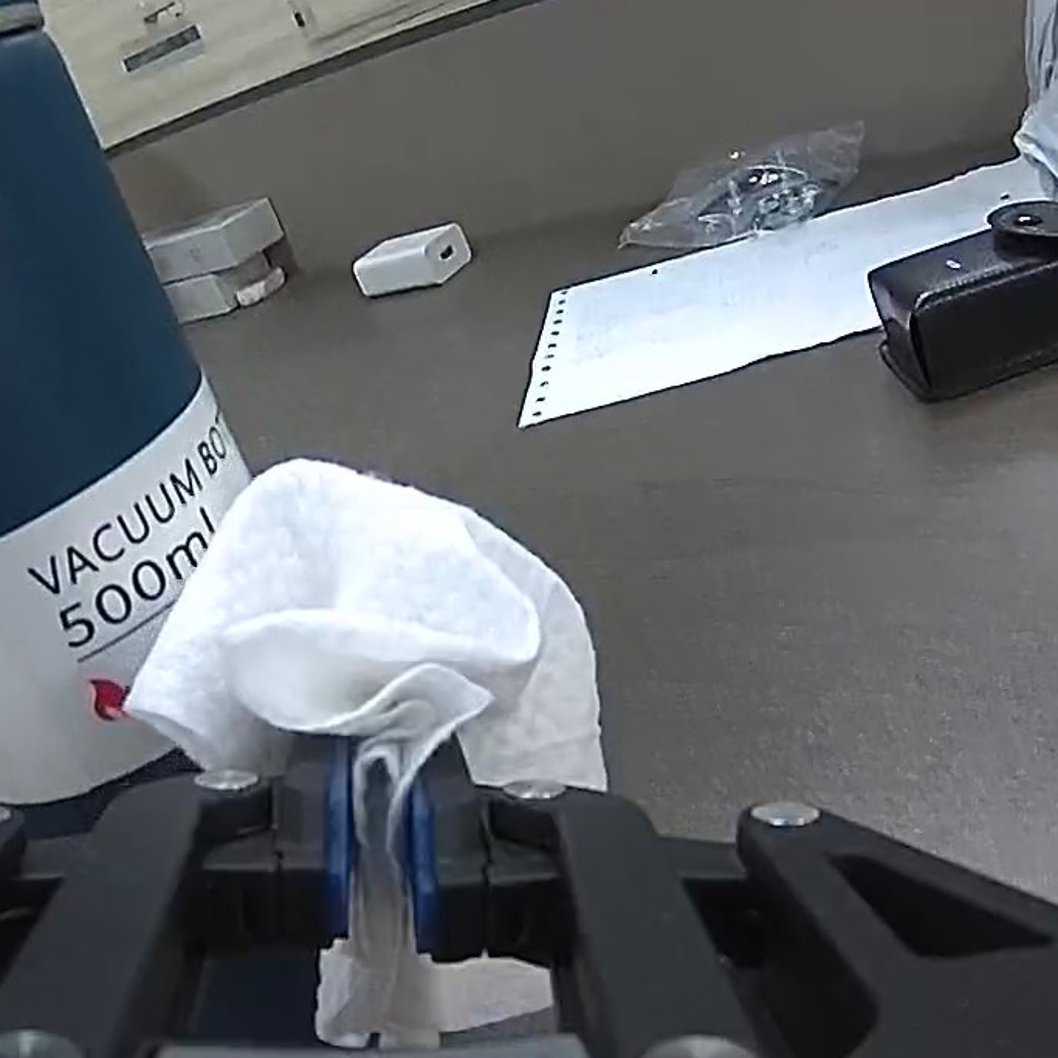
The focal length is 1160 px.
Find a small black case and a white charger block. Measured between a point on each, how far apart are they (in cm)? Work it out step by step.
Small black case: at (1012, 315), depth ~ 27.3 cm
White charger block: at (415, 261), depth ~ 57.5 cm
Gap in the image plane ~ 15.9 cm
Depth gap = 57.5 - 27.3 = 30.2 cm
Distance = sqrt(gap in the image plane**2 + depth gap**2) = sqrt(15.9**2 + 30.2**2) = 34.1 cm
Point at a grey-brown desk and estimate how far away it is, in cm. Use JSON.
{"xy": [1051, 663], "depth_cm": 18.8}
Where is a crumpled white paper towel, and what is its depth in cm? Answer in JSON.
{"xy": [377, 625], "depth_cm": 11.9}
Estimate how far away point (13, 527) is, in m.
0.134
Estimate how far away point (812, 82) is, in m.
0.485
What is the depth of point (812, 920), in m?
0.069
